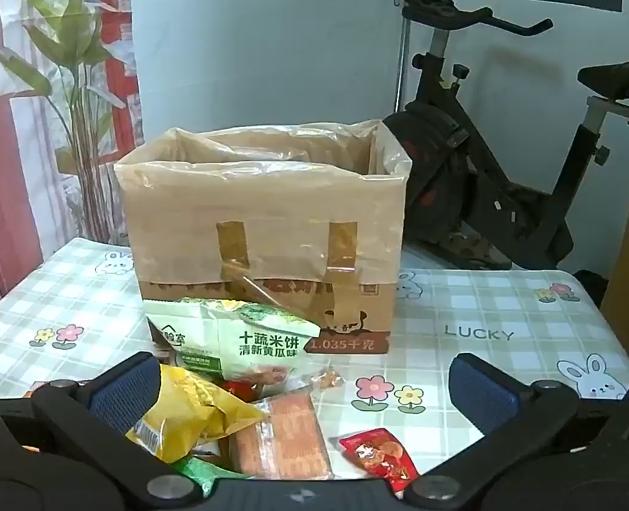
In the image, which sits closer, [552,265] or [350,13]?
[552,265]

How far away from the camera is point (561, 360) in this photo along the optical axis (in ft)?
1.590

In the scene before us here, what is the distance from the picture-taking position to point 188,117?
1.334 m

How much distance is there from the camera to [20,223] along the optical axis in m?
0.682

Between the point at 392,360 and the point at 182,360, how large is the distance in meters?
0.240

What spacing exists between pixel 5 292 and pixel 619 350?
0.971 meters

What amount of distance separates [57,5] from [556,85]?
1.406 m

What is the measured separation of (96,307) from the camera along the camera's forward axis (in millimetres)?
604

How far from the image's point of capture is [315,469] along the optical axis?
1.122 feet

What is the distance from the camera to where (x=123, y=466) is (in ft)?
0.194

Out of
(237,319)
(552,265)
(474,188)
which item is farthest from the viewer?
(474,188)

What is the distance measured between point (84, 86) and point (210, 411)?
742mm

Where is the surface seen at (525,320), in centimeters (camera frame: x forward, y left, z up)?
(56.3, -28.7, -8.9)

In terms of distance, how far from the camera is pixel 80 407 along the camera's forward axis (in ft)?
0.245

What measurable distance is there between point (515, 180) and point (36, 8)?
5.001ft

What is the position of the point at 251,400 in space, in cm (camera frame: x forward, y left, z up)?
(41.7, 6.0, -13.9)

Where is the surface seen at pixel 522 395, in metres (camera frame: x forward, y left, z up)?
(0.087, -0.045, -0.030)

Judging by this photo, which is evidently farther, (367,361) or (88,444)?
(367,361)

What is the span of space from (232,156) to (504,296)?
1.419ft

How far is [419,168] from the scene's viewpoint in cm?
151.2

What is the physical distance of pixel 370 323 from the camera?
496 millimetres

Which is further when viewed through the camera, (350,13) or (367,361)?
(350,13)

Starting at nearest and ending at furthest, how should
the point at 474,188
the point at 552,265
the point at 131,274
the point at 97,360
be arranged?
the point at 97,360 < the point at 131,274 < the point at 552,265 < the point at 474,188
